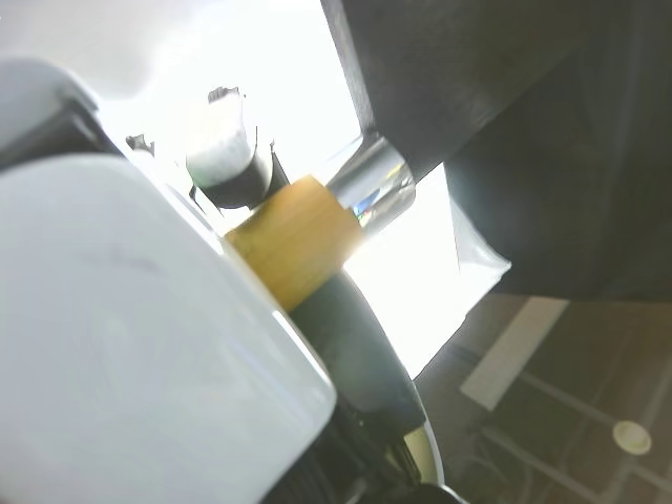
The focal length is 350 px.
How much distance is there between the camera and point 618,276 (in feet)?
2.849

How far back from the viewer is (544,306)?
7.280 feet

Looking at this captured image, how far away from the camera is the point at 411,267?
1.979ft

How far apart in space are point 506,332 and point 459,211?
1795 millimetres

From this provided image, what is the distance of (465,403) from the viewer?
6.955 feet

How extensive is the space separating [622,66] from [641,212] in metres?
0.320

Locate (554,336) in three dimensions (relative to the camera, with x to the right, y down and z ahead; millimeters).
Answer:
(1306, 344, 2180)

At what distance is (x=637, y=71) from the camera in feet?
1.916

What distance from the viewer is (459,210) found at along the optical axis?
0.631 meters

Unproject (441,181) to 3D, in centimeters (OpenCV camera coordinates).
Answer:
(14.6, -16.1, 55.3)

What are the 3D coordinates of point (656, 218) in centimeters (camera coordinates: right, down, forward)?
(68.0, -14.1, 74.6)

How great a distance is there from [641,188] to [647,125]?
0.136 metres

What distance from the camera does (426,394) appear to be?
7.060 feet

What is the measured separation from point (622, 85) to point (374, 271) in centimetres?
55.9

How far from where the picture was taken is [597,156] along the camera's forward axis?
2.239 ft

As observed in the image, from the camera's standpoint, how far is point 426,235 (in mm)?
592

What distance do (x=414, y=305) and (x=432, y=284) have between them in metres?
0.053

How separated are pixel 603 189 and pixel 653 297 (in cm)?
39.5
